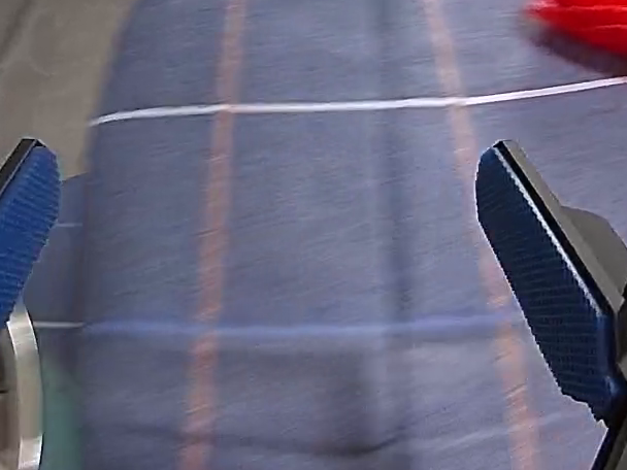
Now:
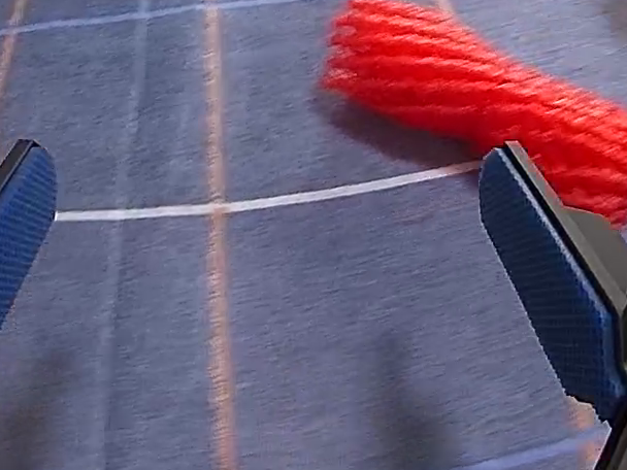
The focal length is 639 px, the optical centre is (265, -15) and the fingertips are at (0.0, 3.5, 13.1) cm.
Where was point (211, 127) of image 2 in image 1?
[439, 43]
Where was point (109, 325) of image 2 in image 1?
[380, 188]
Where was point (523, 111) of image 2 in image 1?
out of view
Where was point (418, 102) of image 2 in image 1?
[608, 22]
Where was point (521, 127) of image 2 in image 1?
out of view
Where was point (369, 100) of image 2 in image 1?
[568, 23]
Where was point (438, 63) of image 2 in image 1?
out of view
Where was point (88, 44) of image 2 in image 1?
out of view
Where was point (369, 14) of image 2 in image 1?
out of view
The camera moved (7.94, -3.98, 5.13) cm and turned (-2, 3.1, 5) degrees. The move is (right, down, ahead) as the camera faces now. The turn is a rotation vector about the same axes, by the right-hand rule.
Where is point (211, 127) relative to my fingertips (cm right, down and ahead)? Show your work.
Match in image 1: (439, 43)
Lens distortion: small
Without the rotation = (439, 43) rotated by (2, -3.1, -5) degrees = (405, 6)
Shift in x = 405 - 211 = 194 px
Pixels from centre = 405 - 265 = 140 px
Depth = (focal length · move right - pixels from centre · move ahead) / shift = (639 · 7.94 - 140 · 5.13) / 194 = (5073.66 - 718.2) / 194 = 4355.46 / 194 = 22.5 cm
Right of the camera = (x - centre x) · depth / focal length = (211 - 265) · 22.5 / 639 = -1.9 cm
Down from the camera = (y - centre y) · depth / focal length = (127 - (-15)) · 22.5 / 639 = 5.0 cm
From the fingertips = (right, down, depth) - fingertips = (-1.9, 5.0, 22.5) - (0.0, 3.5, 13.1) = (-1.9, 1.5, 9.4) cm
Is that point where the fingertips would close? no
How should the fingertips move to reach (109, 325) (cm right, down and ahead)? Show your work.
Match in image 1: (380, 188)
Lens distortion: too large to triangulate
Depth ≈ 16.2 cm
Right of the camera ≈ -4.5 cm
Down from the camera ≈ 9.8 cm
From the fingertips = (right, down, depth) - fingertips = (-4.5, 9.8, 16.2) - (0.0, 3.5, 13.1) = (-4.5, 6.3, 3.1) cm
Is that point where the fingertips would close? no
